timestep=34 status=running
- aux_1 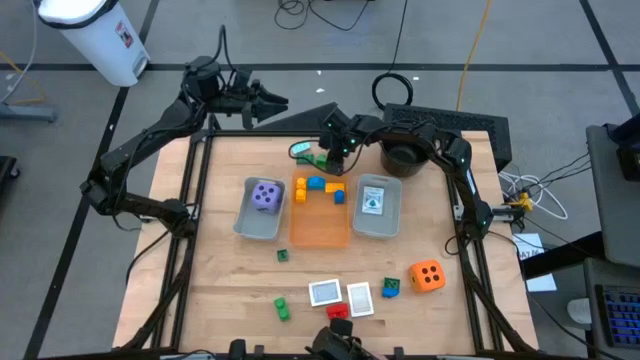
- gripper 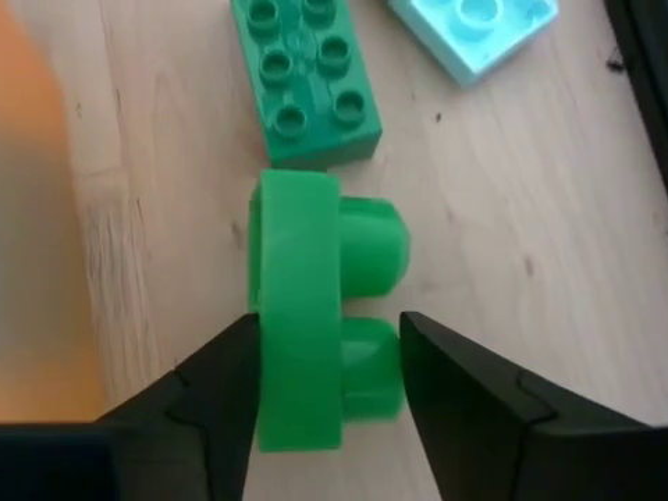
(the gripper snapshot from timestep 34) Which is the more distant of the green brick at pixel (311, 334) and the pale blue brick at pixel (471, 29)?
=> pale blue brick
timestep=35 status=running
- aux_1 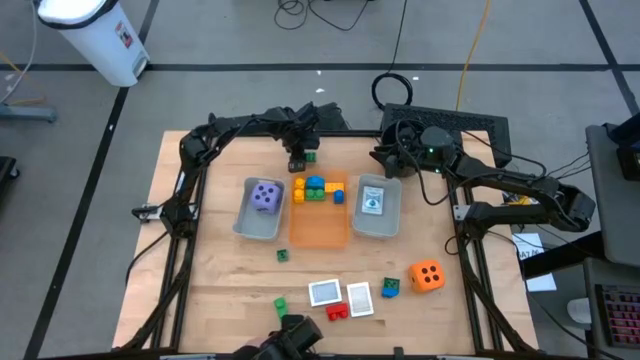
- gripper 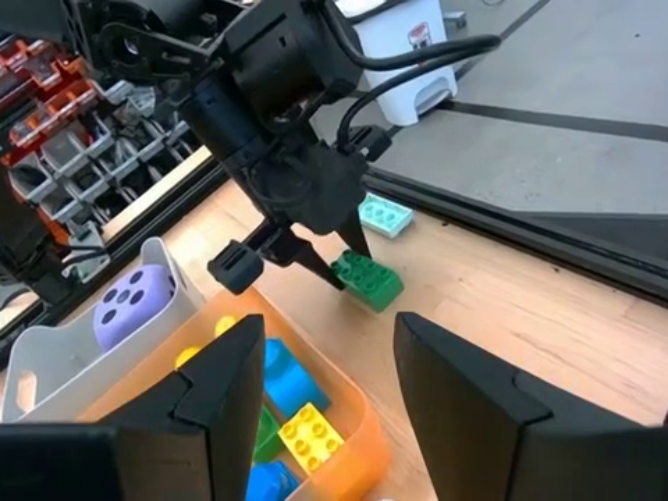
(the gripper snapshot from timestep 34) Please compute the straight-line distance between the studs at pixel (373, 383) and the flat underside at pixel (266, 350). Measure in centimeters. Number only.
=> 2.5
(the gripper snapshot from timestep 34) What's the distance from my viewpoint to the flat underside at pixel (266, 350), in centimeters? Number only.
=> 9.4
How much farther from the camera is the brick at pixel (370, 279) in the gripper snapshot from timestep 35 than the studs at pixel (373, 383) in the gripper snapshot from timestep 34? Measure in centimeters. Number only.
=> 28.1
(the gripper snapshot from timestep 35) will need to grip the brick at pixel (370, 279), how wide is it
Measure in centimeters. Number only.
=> 3.5
